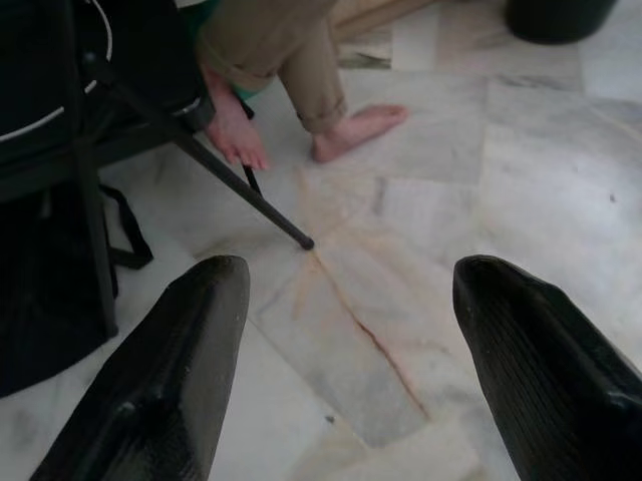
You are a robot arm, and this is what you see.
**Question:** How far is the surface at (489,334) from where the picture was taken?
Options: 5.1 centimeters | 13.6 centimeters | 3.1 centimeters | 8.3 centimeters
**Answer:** 8.3 centimeters

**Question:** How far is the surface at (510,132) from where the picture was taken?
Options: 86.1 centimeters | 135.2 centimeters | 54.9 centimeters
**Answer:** 86.1 centimeters

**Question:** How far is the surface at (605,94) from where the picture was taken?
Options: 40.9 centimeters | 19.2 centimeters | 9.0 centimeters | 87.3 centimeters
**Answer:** 87.3 centimeters

